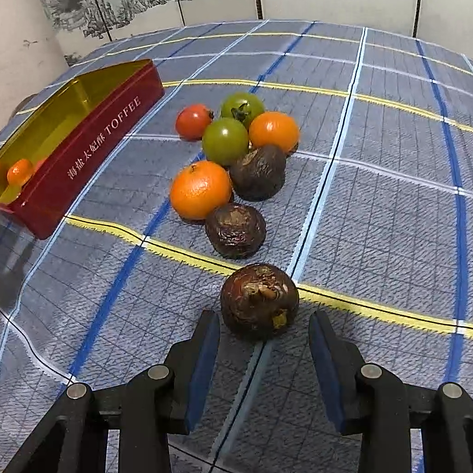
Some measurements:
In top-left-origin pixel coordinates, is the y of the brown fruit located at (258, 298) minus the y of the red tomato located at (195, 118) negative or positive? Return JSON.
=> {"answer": "positive"}
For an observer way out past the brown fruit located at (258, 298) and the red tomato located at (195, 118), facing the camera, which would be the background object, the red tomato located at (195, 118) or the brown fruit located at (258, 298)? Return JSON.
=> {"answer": "the brown fruit"}
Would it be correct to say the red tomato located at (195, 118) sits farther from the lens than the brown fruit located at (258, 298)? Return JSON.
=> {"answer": "yes"}
